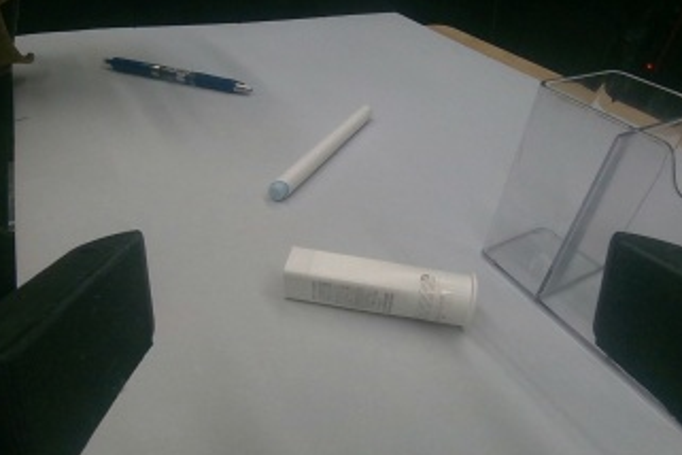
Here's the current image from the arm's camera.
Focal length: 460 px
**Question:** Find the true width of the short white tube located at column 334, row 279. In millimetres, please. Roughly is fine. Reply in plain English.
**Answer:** Maybe 23 millimeters.

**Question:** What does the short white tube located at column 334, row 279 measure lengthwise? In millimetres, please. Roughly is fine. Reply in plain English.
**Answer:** Somewhere around 86 millimeters.

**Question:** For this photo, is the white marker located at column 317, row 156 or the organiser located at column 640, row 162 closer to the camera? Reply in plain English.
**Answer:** It's the organiser.

